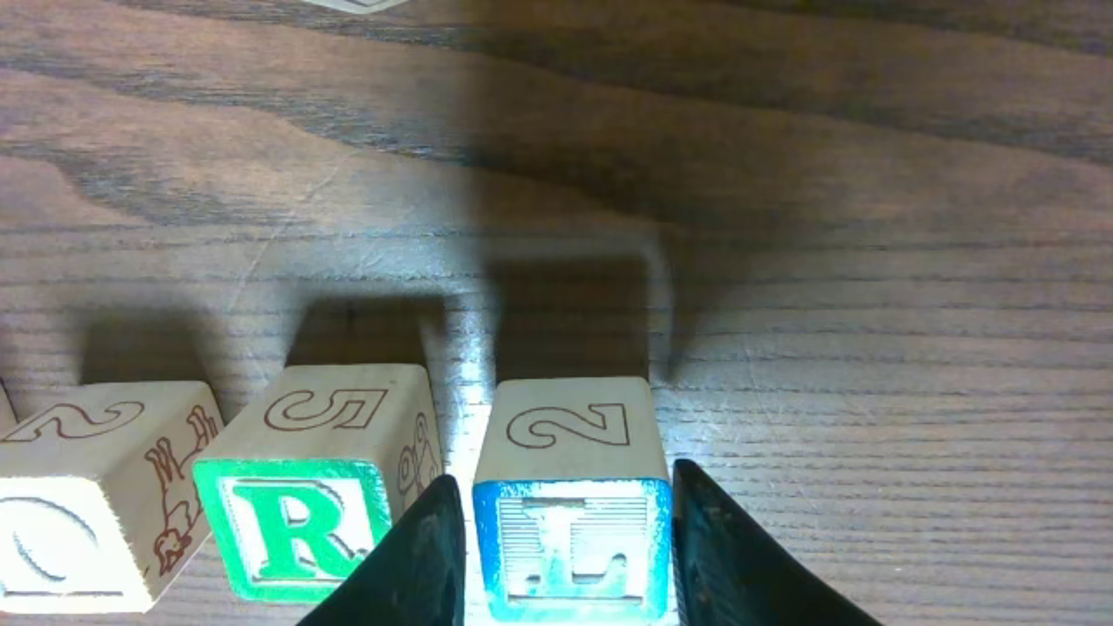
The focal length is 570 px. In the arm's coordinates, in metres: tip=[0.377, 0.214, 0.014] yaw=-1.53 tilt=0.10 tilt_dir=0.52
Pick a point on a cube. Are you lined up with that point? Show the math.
Cube: pixel (569, 492)
Where the gripper would land: (549, 517)
Error right in the image ≈ 0.003 m
Error up in the image ≈ 0.011 m
Image right, in the arm's axes = (cos(yaw), sin(yaw)) = (cos(-1.53), sin(-1.53)) = (0.041, -0.999)
Image up, in the arm's axes = (-sin(yaw), cos(yaw)) = (0.999, 0.041)
Move = error right · image right + error up · image up = 0.003 · (0.041, -0.999) + 0.011 · (0.999, 0.041) = (0.011, -0.003) m
Target = tip + move = (0.377, 0.214) + (0.011, -0.003) = (0.388, 0.211) m
Distance to move = √(0.011² + (-0.003)²) = 0.011 m
Lined up (within 0.02 m)? 0.011 < 0.02, so yes
